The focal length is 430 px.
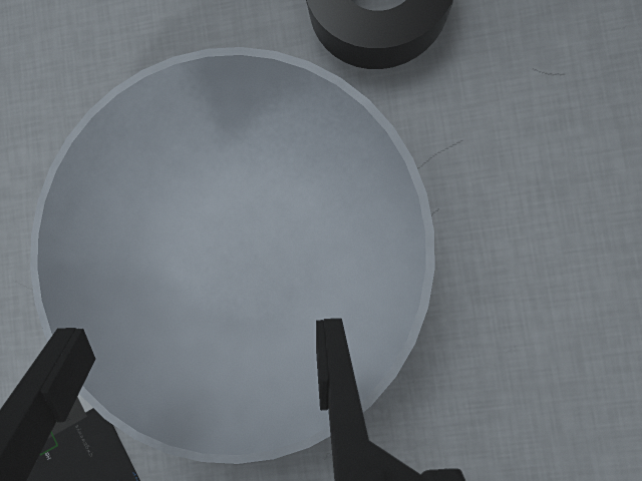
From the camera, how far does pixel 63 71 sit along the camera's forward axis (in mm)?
206

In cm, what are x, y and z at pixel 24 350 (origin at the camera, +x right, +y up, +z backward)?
(-14.0, -5.2, -20.1)

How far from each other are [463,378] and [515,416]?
0.082ft

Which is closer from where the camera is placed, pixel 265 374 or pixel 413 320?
pixel 413 320

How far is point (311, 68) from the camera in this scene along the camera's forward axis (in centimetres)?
15.4

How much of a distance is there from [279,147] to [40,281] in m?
0.107

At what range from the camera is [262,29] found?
0.197 meters

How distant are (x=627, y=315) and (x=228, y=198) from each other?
0.173m

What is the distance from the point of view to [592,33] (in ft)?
0.601

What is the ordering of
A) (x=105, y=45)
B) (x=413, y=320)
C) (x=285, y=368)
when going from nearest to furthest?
1. (x=413, y=320)
2. (x=285, y=368)
3. (x=105, y=45)

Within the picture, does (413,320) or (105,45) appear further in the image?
(105,45)

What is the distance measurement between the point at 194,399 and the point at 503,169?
159mm

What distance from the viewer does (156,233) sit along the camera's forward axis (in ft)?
0.629

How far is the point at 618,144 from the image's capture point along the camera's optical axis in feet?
0.590

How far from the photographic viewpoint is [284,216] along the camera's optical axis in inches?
7.40

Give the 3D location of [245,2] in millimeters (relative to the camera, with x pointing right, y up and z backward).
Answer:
(-35, 110, -199)

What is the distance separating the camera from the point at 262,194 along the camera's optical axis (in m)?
0.189

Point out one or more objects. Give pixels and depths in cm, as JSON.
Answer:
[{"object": "bowl", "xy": [232, 250], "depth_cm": 18.9}, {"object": "card", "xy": [83, 450], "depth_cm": 19.5}]
